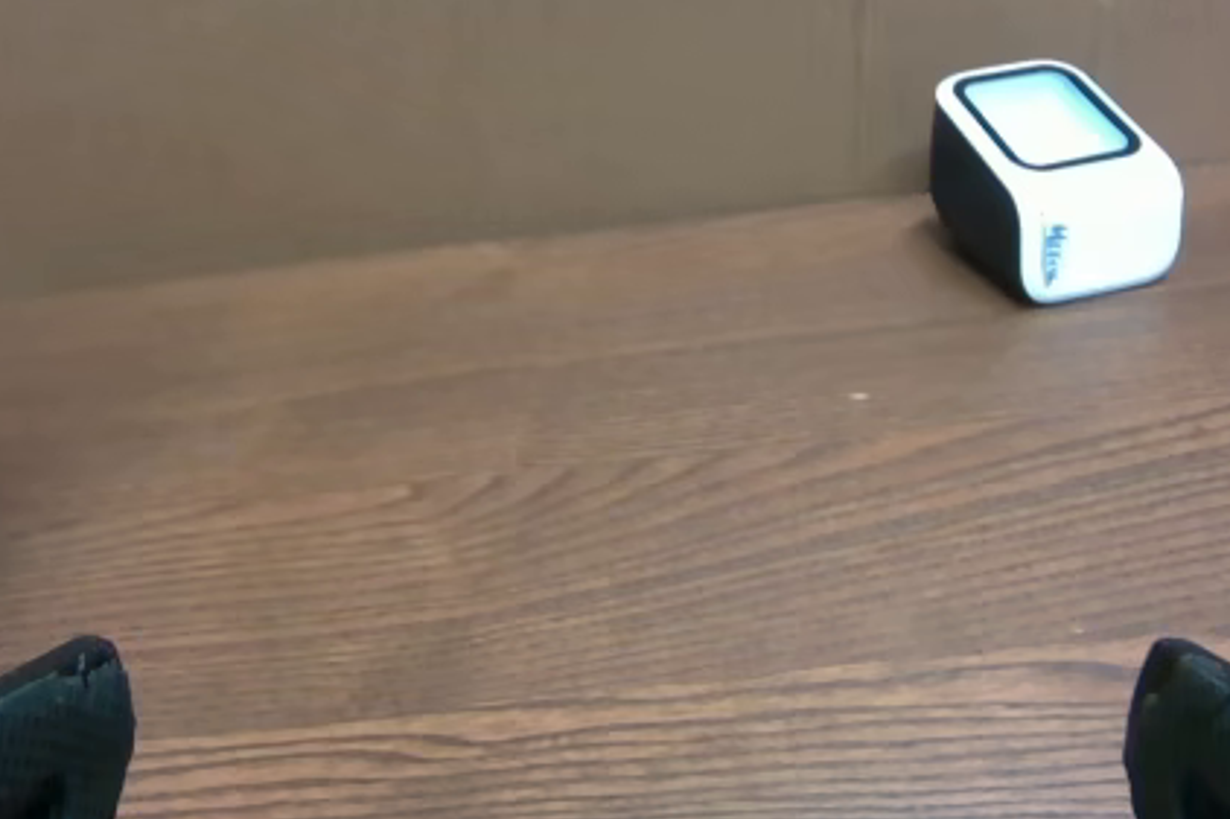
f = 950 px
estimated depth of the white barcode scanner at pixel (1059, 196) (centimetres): 45.5
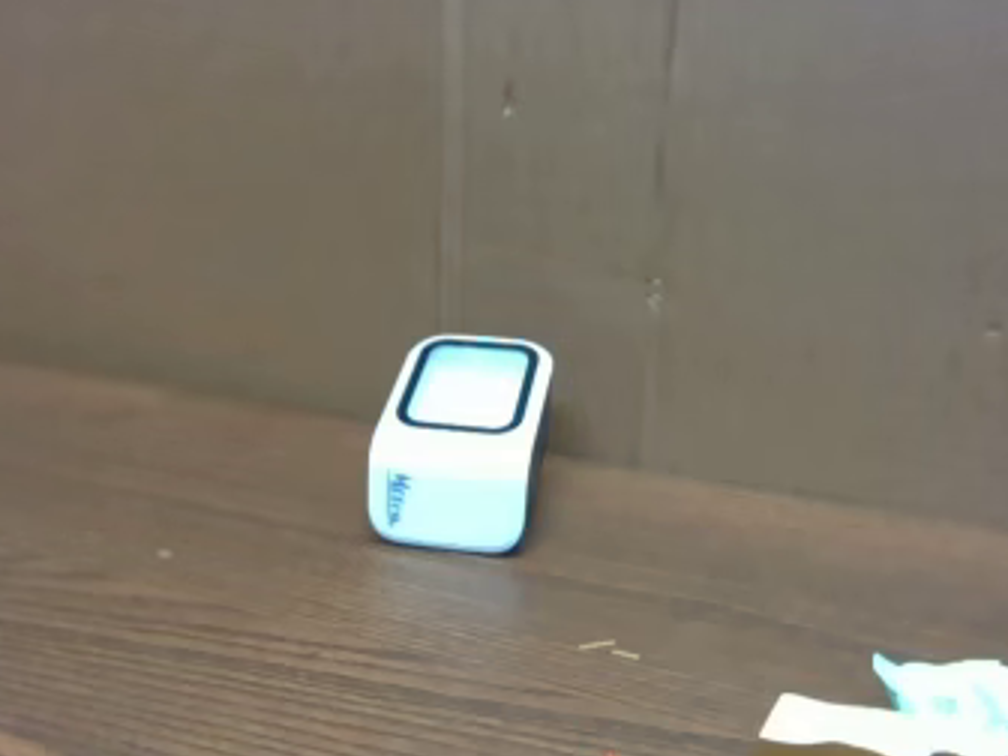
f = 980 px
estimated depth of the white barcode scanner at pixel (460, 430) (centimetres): 53.6
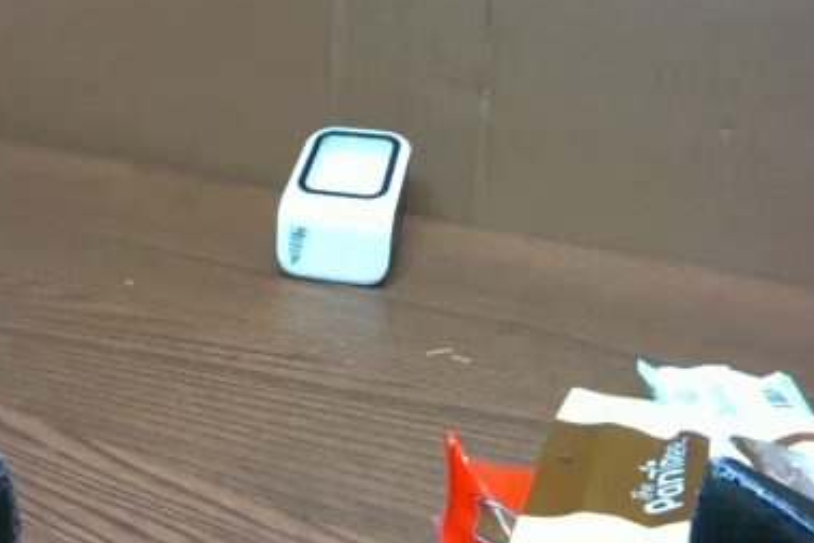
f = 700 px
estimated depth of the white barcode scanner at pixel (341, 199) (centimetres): 53.3
